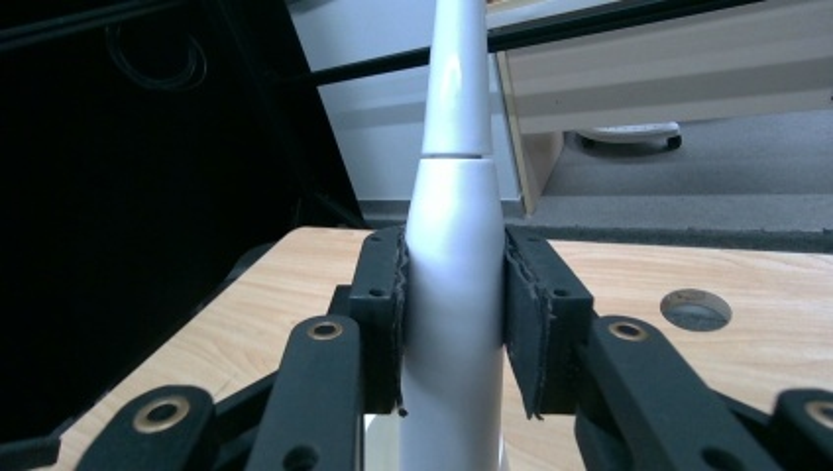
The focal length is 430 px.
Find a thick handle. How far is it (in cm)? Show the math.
Pixel: (452, 295)
Endpoints: (404, 234), (503, 236)
Apparent size = √((503 - 404)² + (236 - 234)²) = 99 px
Actual size ≈ 2.1 cm
Distance = focal length × actual size / apparent size = 430 × 2.1 / 99 = 9.1 cm
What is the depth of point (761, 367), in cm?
29.7
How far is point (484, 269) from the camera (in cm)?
9.1
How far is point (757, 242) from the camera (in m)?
1.191
